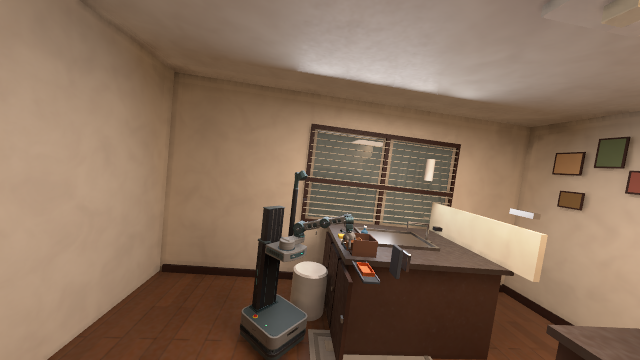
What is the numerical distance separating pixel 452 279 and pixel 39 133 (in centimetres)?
337.9

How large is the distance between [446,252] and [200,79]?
3.65 meters

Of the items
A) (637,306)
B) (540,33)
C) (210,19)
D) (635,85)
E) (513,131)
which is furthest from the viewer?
(513,131)

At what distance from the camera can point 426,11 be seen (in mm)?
1359

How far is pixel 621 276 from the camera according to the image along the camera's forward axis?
8.017ft

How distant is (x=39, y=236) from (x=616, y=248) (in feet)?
17.37

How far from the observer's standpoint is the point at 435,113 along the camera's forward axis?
11.112ft

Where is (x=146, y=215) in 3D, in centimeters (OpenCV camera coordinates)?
(-207.2, 42.4, 271.5)

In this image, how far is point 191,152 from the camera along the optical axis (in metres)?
3.06

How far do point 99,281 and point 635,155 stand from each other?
5589 millimetres

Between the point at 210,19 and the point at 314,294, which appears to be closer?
the point at 210,19

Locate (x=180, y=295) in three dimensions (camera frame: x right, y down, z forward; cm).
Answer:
(-162.6, 134.6, 265.1)

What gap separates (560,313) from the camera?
9.634 feet

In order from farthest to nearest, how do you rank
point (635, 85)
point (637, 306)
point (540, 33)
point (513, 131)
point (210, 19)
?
point (513, 131) > point (637, 306) > point (635, 85) > point (210, 19) > point (540, 33)

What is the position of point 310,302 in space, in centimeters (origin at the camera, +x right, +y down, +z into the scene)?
(-10.3, 132.5, 246.0)

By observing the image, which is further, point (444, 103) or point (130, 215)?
point (444, 103)

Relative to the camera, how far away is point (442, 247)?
2.60m

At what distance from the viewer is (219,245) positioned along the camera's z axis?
3.19 metres

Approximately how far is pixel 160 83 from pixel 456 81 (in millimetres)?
3286

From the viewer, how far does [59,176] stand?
165.7cm

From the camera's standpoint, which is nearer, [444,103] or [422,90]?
[422,90]

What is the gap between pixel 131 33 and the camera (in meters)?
2.07

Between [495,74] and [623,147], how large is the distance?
192.5 cm
